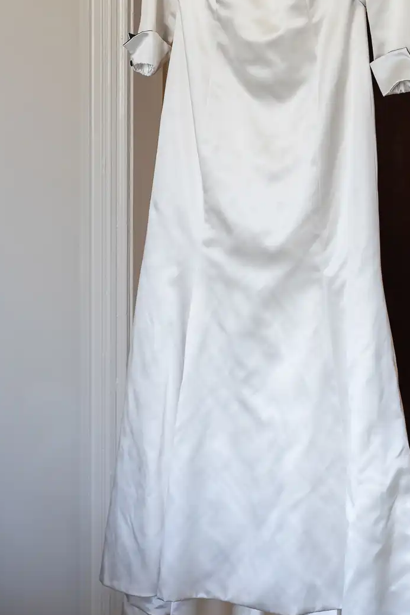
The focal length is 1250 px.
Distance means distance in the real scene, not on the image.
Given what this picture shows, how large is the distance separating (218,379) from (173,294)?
0.17 meters

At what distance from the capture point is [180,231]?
7.23ft

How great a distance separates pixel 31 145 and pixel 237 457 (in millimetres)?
754

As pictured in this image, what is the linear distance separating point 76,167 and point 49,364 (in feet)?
1.34

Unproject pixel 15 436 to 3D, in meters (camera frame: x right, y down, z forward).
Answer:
(-0.39, 0.27, 2.62)

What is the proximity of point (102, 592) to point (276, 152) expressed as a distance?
0.95 meters

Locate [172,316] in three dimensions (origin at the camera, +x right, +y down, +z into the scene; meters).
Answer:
(-0.06, 0.02, 2.23)

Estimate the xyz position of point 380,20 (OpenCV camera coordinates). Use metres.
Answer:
(0.28, -0.47, 1.99)

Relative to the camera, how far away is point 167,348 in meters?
2.24

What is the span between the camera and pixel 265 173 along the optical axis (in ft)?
7.00

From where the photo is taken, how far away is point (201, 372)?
7.29 feet

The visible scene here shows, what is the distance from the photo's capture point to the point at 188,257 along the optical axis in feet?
7.26

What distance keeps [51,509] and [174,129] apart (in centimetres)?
87

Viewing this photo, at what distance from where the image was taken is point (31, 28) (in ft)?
7.99

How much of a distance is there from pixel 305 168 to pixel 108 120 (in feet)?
1.42

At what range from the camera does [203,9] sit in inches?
84.7

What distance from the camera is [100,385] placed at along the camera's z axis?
7.96ft

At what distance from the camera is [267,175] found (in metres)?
2.13
